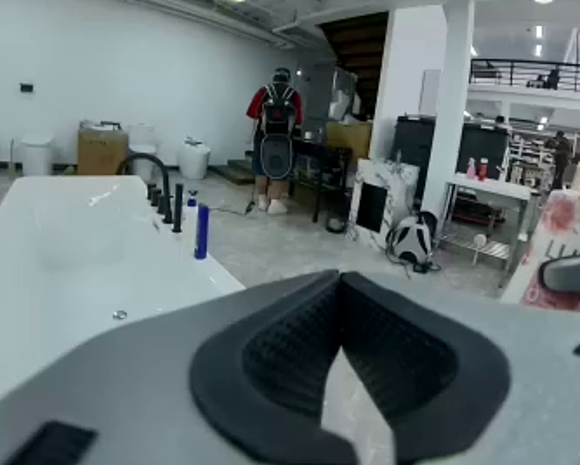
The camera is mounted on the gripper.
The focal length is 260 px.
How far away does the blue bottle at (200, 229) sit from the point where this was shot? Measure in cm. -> around 84.8 centimeters
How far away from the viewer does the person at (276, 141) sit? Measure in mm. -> around 2653 millimeters
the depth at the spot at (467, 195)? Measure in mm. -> around 2190 millimeters
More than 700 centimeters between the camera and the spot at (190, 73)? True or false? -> false
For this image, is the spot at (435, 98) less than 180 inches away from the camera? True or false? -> true
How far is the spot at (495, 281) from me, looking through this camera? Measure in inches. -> around 73.4 inches
